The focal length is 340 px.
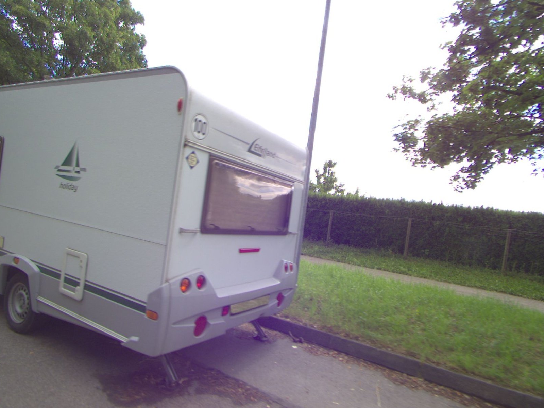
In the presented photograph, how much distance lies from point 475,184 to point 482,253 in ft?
19.7

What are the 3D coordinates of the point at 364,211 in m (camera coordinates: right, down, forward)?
(3.95, 0.30, 14.15)

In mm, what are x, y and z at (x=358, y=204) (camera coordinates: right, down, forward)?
(3733, 33, 14302)

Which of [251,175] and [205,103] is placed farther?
[251,175]

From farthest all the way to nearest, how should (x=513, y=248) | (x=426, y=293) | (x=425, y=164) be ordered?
(x=513, y=248)
(x=425, y=164)
(x=426, y=293)

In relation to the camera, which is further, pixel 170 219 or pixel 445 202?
pixel 445 202

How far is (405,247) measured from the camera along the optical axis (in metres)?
13.0

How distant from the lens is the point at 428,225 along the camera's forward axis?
42.2 feet

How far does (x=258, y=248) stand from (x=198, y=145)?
1257mm

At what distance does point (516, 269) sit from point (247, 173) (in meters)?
12.3

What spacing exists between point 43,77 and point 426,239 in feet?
42.0

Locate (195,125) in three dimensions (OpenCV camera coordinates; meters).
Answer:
(-0.56, -0.55, 2.48)

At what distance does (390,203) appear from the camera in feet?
44.8

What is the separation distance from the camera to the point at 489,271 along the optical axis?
449 inches

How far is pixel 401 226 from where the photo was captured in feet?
43.7

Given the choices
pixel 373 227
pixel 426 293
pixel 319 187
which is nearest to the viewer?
pixel 426 293

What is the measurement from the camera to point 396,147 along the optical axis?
6.58m

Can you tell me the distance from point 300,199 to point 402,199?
10652 mm

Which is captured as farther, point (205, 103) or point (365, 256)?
point (365, 256)

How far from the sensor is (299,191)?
13.4ft

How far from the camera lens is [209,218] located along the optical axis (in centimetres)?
273

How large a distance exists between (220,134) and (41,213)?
197 centimetres

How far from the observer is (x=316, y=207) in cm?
1524
